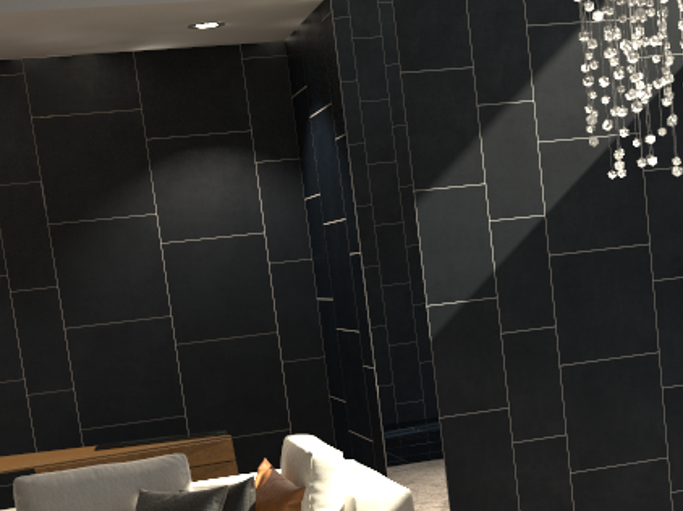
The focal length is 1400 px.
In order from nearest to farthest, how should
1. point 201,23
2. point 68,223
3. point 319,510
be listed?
point 319,510 < point 201,23 < point 68,223

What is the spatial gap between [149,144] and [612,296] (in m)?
2.68

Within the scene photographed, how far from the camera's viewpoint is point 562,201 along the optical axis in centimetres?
707

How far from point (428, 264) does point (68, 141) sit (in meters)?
2.20

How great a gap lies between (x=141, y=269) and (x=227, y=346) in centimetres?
63

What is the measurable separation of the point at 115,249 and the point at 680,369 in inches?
124

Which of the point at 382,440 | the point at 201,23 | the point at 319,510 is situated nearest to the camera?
the point at 319,510

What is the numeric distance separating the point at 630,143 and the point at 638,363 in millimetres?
1114

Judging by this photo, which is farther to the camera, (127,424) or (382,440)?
(127,424)

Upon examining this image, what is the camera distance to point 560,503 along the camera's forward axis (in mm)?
7028

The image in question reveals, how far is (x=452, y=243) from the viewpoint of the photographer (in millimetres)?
6951

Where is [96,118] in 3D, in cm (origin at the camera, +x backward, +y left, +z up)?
(-791, 131, 71)

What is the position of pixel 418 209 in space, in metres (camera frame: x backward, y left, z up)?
(-6.92, -0.38, 0.21)

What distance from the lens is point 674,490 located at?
23.5ft

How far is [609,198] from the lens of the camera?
7.12m

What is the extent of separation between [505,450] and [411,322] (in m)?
0.81

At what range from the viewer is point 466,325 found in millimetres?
6951

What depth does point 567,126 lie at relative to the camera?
709 centimetres

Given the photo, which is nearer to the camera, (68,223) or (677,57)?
(677,57)

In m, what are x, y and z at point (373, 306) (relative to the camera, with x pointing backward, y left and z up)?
(-6.86, -0.16, -0.25)

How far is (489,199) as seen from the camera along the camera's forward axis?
6.99m

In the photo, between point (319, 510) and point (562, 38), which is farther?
point (562, 38)

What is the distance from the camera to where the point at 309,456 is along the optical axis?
528cm
